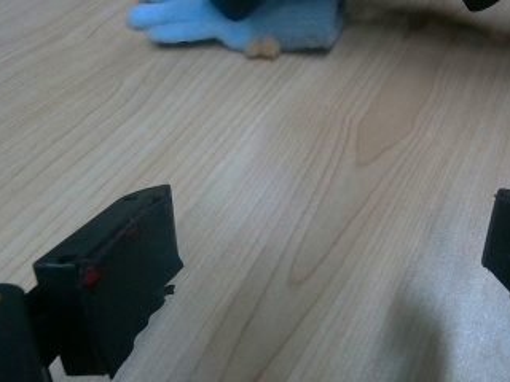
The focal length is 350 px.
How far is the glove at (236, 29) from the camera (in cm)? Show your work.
Real size ≈ 12.1 cm
Edge pixels: (136, 29), (341, 29)
Size in the image = 341 − 136 = 205 px
Distance from the camera = focal length × real size ÷ size in the image = 350 × 12.1 ÷ 205 = 20.7 cm
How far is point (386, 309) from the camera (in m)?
0.114
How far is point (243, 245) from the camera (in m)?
0.127
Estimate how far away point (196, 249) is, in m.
0.127
